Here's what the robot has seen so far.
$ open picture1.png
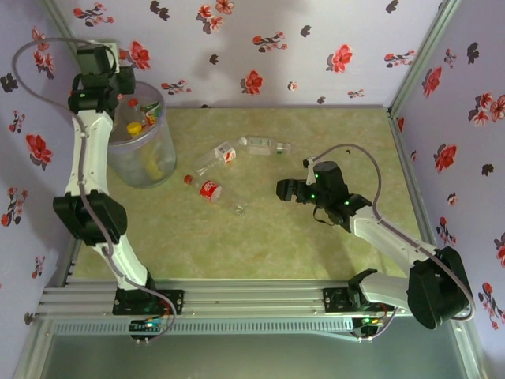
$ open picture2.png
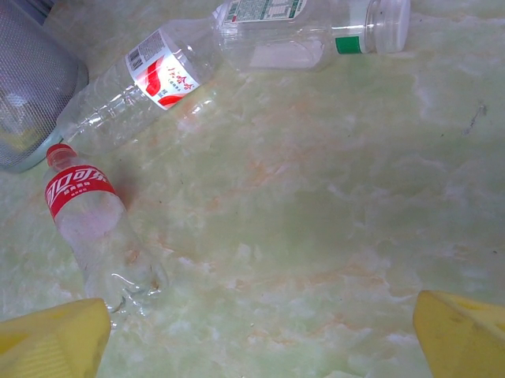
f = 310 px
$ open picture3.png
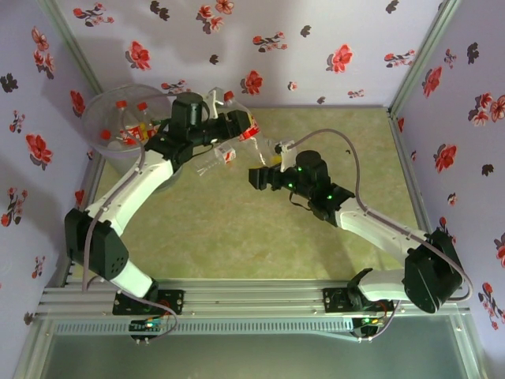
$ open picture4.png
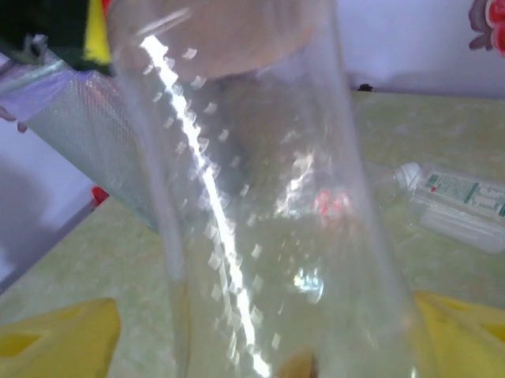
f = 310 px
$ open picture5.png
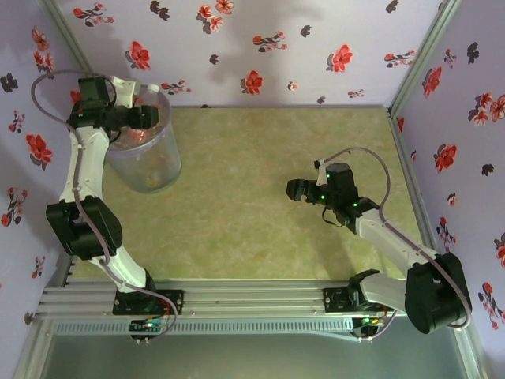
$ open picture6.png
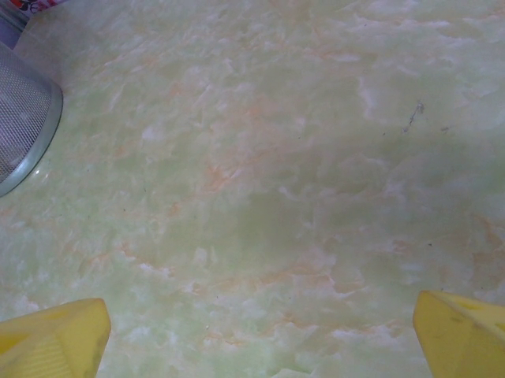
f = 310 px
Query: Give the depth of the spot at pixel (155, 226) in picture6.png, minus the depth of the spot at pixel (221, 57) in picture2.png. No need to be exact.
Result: -62 millimeters
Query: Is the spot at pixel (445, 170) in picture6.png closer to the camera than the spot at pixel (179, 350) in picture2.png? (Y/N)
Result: Y
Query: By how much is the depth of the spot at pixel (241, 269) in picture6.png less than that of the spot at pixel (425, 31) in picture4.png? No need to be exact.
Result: 196 millimeters
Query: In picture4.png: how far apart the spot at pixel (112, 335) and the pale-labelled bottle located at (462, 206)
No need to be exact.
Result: 297 millimeters
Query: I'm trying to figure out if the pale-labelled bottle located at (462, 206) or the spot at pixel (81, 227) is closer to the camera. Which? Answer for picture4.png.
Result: the pale-labelled bottle located at (462, 206)
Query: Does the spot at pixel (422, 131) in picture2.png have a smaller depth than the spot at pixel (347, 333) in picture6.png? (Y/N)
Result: N
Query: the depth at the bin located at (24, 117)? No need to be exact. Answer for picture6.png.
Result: 402 millimeters
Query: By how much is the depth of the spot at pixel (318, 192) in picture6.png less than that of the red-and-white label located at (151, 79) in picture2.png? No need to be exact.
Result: 76 millimeters
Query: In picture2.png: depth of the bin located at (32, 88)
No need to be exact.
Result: 372 millimeters
